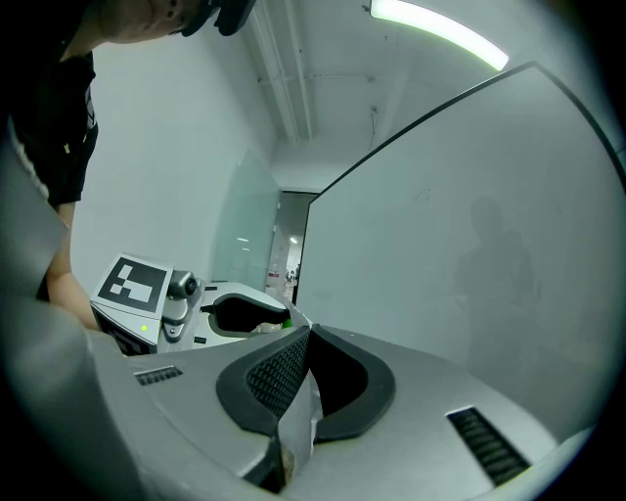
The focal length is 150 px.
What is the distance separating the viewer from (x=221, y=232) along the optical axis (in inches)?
47.75

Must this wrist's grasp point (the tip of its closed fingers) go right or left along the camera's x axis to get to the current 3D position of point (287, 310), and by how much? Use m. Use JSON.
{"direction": "left", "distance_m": 0.026}

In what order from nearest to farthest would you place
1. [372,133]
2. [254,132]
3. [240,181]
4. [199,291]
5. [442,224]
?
[199,291]
[442,224]
[240,181]
[254,132]
[372,133]

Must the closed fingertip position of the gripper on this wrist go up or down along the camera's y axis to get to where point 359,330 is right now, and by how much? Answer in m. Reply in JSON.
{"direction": "down", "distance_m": 0.187}

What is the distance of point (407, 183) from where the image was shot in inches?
13.63

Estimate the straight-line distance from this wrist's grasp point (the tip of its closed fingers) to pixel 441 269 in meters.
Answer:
0.296

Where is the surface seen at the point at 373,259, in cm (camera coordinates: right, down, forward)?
(17.5, 3.3, 41.8)

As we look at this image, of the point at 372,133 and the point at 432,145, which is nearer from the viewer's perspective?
the point at 432,145

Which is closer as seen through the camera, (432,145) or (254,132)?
(432,145)

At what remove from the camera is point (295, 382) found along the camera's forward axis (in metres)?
0.080

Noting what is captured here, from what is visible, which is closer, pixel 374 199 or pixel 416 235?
pixel 416 235

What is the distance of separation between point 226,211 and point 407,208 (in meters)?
1.458

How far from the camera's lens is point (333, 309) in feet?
1.758

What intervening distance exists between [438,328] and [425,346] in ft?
0.158

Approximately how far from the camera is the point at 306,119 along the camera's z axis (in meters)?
1.876

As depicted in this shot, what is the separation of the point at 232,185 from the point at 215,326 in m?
1.612

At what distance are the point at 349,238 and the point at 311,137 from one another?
2.515 m

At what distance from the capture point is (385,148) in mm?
430

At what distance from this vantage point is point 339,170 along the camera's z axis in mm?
2092

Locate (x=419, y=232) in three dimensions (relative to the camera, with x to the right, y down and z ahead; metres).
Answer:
(0.246, -0.038, 0.302)

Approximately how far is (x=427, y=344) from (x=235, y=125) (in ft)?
6.934

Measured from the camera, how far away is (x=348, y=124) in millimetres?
2015

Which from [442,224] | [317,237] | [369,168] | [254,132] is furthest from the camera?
[254,132]

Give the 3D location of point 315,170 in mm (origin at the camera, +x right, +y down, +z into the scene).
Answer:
(25, -1202, 2123)

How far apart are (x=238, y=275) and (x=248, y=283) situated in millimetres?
206

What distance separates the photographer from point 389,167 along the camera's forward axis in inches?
16.10

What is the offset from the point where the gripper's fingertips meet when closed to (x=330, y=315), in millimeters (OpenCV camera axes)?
(70, 207, 438)
